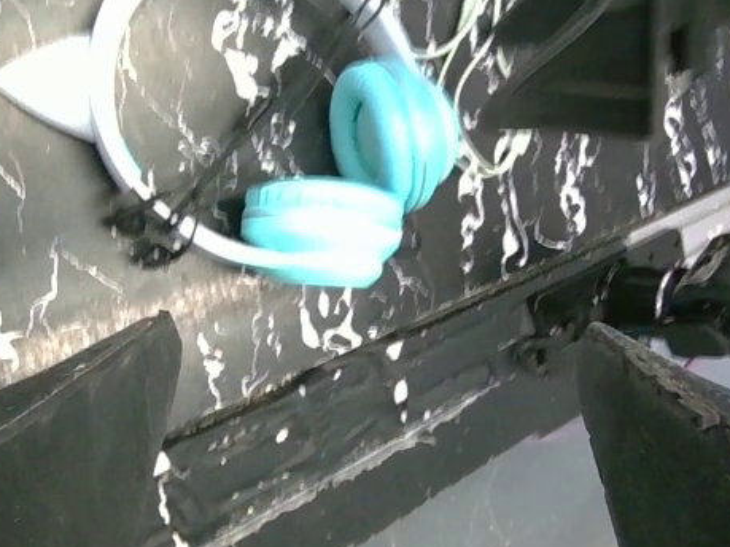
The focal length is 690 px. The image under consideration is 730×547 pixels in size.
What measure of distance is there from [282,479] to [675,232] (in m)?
0.42

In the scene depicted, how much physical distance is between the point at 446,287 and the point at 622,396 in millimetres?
370

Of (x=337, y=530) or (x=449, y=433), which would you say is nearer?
(x=337, y=530)

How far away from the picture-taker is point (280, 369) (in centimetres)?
42.3

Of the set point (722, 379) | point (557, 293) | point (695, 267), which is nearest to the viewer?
point (695, 267)

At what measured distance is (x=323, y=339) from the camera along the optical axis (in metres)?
0.44

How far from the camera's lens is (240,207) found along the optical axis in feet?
1.32

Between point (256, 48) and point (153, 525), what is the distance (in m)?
0.28

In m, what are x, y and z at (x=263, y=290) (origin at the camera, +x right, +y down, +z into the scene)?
(-0.060, 0.010, 0.412)

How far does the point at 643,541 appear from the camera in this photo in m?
0.11

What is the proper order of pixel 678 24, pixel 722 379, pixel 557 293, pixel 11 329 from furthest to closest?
pixel 722 379, pixel 557 293, pixel 11 329, pixel 678 24

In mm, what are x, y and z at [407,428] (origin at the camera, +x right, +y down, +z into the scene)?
(30, 107, 480)

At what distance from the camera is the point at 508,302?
1.720 ft

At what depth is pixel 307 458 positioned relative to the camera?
17.35 inches

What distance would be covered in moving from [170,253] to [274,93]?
0.11 metres

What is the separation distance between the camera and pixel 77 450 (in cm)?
10.5

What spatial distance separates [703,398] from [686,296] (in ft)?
1.41

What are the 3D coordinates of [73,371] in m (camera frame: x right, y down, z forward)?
(-0.045, 0.015, 0.109)

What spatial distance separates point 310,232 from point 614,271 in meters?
0.32

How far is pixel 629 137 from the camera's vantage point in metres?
0.30

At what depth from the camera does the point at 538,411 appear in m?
0.55

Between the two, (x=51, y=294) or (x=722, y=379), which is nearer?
(x=51, y=294)

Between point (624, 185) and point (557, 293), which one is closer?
point (557, 293)
